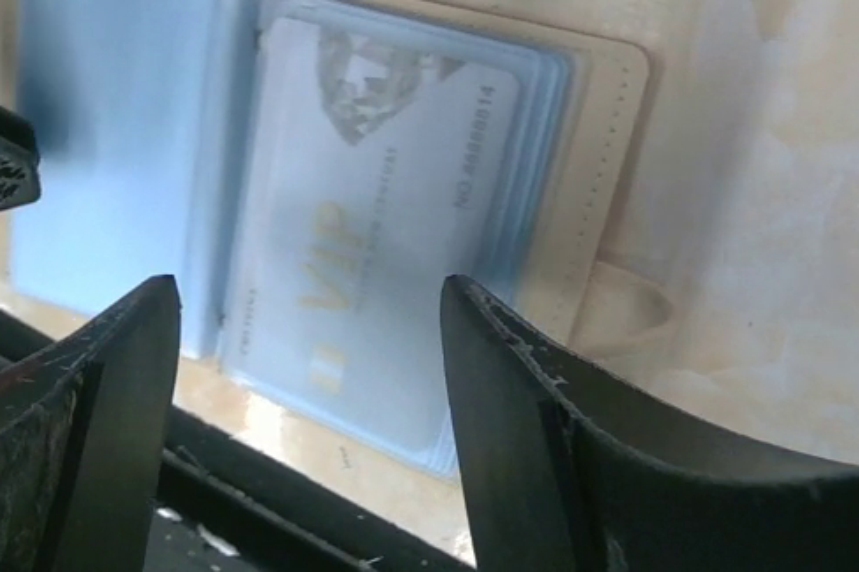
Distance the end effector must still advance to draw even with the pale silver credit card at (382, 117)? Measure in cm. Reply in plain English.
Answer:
The along-axis distance from the fingertips to the pale silver credit card works out to 3.5 cm.
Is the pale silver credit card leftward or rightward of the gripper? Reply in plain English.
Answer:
Relative to my fingers, the pale silver credit card is on my right.
